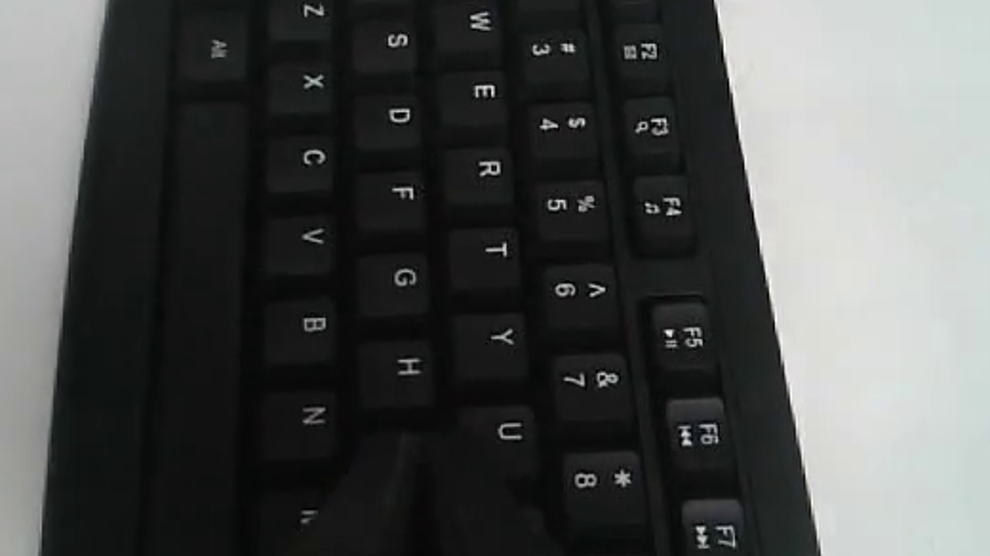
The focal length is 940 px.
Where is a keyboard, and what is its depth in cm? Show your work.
Pixel: (374, 151)
Edges: (70, 279), (768, 305)
Span in pixels = sqrt((768 - 70)^2 + (305 - 279)^2) = 698 px
True span: about 14.5 cm
Depth = focal length * true span / span in pixels = 940 * 14.5 / 698 = 19.5 cm
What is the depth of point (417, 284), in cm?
19.2
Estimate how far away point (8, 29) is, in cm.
23.7
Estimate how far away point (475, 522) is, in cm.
9.0
